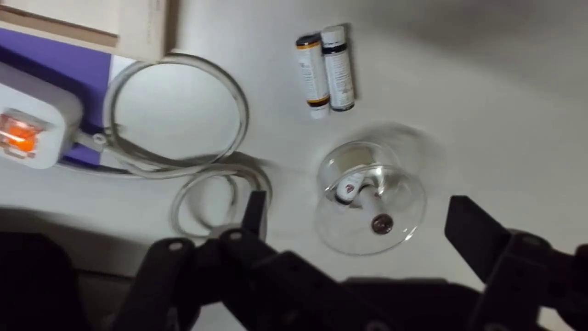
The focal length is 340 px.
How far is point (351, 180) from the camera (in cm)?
38.5
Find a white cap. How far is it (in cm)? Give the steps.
Position in the image: (333, 33)
Opposite edges: (321, 38), (345, 34)
Span in the image = √((345 − 321)² + (38 − 34)²) = 24 px
Actual span ≈ 2.2 cm
Depth = focal length × actual span / span in the image = 340 × 2.2 / 24 = 31.2 cm
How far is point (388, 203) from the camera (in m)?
0.435
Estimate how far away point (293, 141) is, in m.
0.380
